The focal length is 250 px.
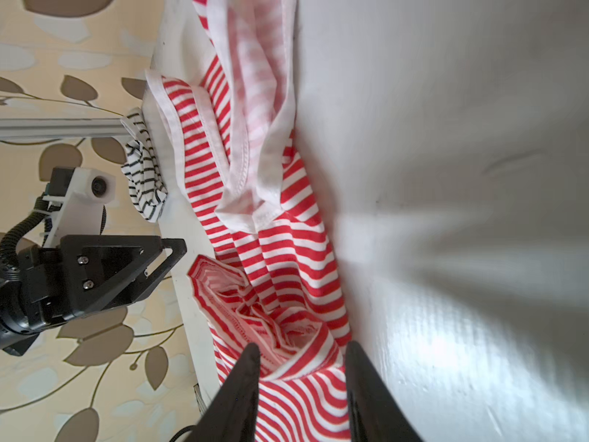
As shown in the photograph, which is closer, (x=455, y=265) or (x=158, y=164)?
(x=455, y=265)

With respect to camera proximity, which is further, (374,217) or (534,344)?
(374,217)

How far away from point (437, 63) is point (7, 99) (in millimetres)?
711

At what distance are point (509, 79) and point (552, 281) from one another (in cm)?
5.4

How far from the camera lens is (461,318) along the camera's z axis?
3.52 inches

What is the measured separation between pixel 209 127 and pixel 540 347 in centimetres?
23.4

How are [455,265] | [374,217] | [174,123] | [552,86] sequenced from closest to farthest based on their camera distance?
[552,86] < [455,265] < [374,217] < [174,123]

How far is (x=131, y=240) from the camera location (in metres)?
0.256

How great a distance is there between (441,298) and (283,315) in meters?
0.102

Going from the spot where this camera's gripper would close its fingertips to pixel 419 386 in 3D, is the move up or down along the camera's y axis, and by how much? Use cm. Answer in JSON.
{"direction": "down", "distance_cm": 2.2}

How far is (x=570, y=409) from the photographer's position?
7.1cm

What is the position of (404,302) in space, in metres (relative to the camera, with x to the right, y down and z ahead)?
(0.048, 0.033, 0.108)

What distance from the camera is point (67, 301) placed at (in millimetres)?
236

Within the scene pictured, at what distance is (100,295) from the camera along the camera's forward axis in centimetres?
24.0

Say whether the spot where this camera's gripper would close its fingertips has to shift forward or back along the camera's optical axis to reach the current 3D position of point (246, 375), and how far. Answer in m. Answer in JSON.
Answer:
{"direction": "back", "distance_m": 0.020}

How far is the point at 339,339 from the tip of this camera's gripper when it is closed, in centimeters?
5.0

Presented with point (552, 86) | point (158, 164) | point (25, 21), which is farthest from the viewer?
point (158, 164)

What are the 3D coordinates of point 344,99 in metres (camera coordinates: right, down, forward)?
(0.022, -0.051, 0.109)

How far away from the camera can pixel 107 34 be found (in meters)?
0.344

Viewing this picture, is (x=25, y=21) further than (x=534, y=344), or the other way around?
(x=25, y=21)

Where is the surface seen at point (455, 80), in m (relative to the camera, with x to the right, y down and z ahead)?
(0.050, -0.041, 0.075)

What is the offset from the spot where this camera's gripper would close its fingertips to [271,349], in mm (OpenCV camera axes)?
(-15, 25, 56)

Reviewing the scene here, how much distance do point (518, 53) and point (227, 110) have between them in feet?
0.587

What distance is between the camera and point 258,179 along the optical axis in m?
0.136

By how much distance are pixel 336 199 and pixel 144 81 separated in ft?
1.760

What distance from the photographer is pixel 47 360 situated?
59.5cm

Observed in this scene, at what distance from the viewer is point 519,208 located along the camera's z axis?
0.069 meters
